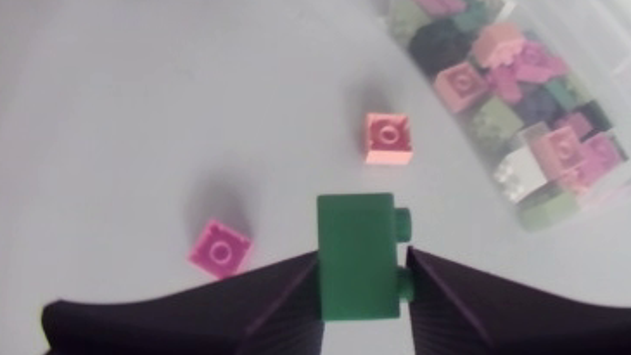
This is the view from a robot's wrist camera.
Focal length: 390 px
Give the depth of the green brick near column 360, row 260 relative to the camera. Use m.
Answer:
That's 0.097 metres.
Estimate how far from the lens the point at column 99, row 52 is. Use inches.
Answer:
Around 12.6 inches.
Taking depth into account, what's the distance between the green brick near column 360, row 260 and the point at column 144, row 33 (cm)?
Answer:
Looks like 32.9 centimetres.
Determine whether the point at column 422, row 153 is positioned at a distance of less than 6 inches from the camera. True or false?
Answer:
false
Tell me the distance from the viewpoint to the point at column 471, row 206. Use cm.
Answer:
I'd say 27.4 centimetres.
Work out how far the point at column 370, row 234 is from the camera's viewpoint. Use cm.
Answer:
Approximately 9.9 centimetres.
